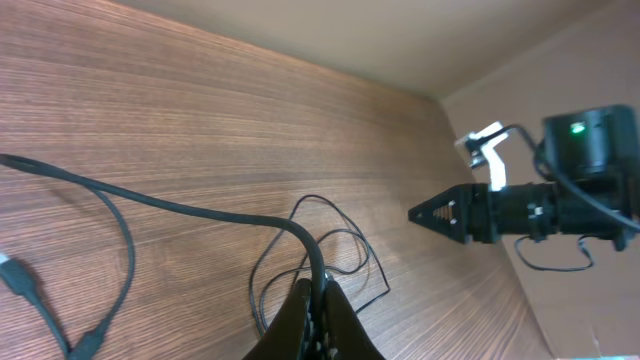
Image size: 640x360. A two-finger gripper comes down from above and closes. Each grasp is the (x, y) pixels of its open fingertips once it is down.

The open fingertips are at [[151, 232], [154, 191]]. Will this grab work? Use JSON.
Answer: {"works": false, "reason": "off_balance"}

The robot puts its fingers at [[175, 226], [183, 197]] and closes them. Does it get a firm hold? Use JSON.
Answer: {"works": true}

